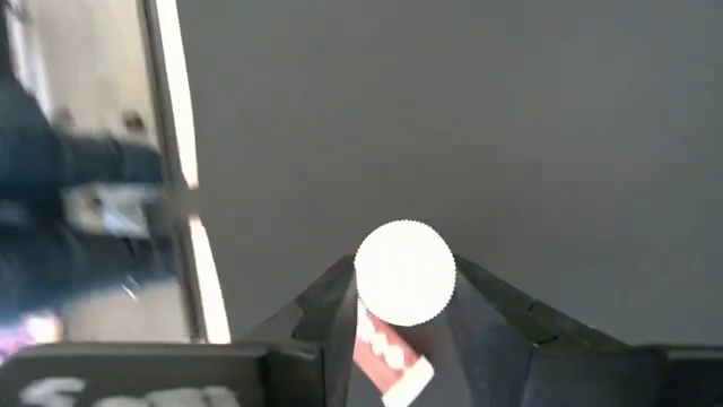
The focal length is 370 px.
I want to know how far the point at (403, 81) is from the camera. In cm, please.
about 18.0 cm
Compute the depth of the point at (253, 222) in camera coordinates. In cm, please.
about 21.6 cm
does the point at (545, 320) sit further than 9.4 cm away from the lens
no
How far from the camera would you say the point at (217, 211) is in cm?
about 22.5 cm
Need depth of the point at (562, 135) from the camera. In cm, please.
about 15.6 cm
